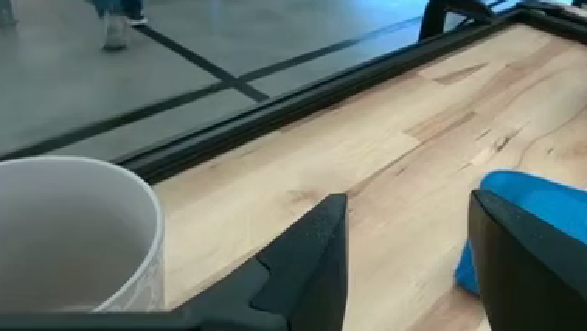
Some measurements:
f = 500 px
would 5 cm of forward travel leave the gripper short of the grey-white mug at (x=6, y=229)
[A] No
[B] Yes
B

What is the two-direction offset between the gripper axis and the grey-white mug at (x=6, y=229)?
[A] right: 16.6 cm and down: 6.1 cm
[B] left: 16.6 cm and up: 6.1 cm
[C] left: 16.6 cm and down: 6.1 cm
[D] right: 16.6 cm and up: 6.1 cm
C

